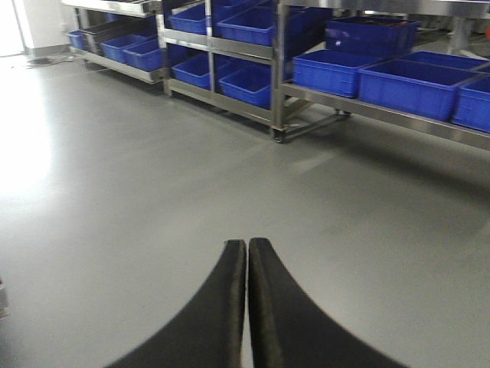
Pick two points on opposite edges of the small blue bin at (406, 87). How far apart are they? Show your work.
Real size ~ 45.9 cm
Edge pixels: (361, 79), (456, 96)
Size in pixels = sqrt((456 - 361)**2 + (96 - 79)**2) = 97 px
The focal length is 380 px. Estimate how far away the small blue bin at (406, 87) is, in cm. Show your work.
Depth = focal length * real size / size in pixels = 380 * 45.9 / 97 = 179.8 cm
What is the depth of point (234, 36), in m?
2.527
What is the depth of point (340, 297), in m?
1.310
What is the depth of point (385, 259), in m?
1.476
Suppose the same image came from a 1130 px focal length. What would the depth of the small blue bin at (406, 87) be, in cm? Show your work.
Depth = focal length * real size / size in pixels = 1130 * 45.9 / 97 = 534.7 cm
